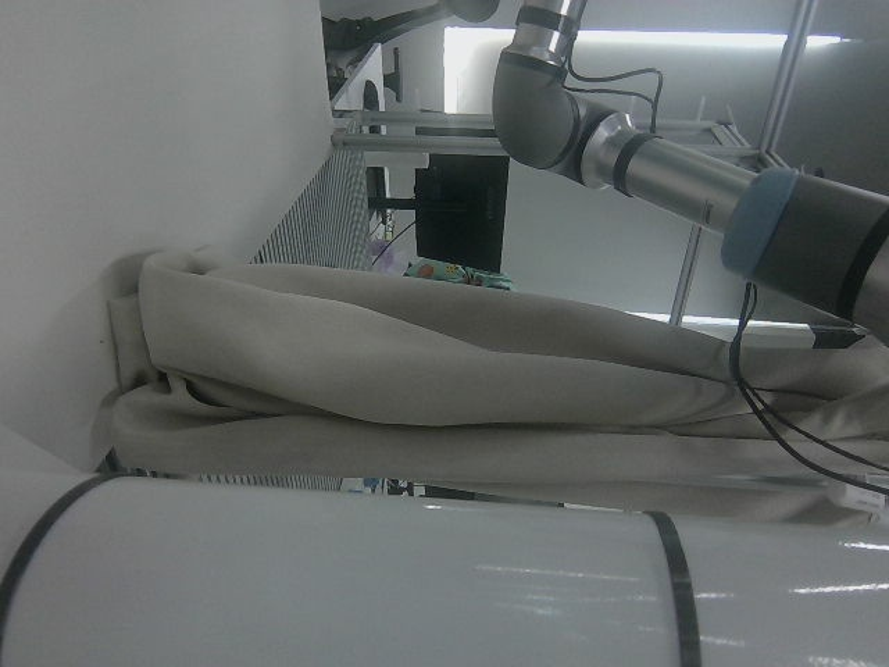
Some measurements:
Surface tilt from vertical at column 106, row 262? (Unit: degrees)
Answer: 90
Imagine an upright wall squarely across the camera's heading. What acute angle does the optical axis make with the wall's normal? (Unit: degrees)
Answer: 5
